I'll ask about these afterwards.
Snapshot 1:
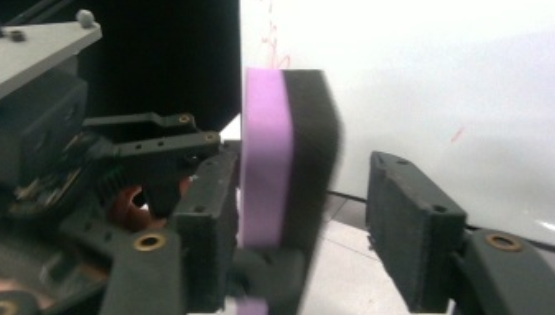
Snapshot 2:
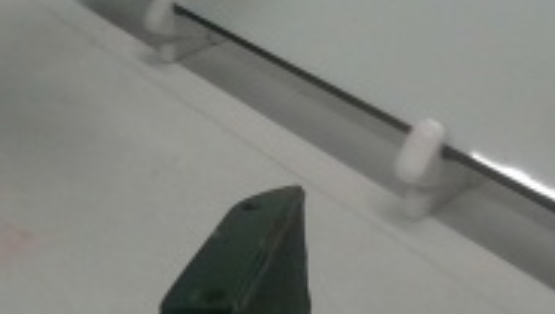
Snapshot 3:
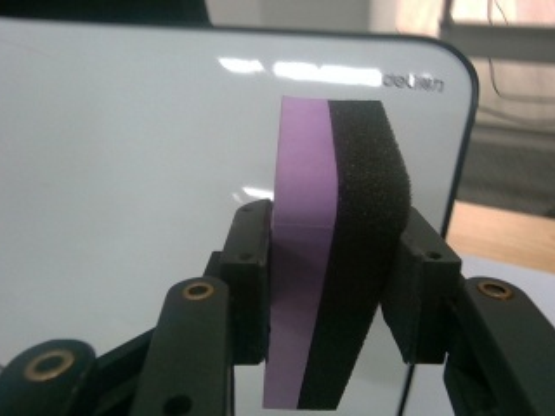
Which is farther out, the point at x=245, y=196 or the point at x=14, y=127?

The point at x=14, y=127.

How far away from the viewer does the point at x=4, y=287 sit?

~33 cm.

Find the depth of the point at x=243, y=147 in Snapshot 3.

~23 cm.

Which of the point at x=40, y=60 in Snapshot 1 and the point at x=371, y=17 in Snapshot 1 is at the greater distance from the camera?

The point at x=371, y=17 in Snapshot 1.

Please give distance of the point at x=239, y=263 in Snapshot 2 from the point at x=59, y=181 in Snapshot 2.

~22 cm.

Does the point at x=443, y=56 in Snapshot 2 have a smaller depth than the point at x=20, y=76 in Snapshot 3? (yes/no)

Yes.

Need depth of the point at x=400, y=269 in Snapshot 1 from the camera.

~9 cm.

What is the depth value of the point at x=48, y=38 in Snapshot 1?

~13 cm.

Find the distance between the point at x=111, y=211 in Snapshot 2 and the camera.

~26 cm.

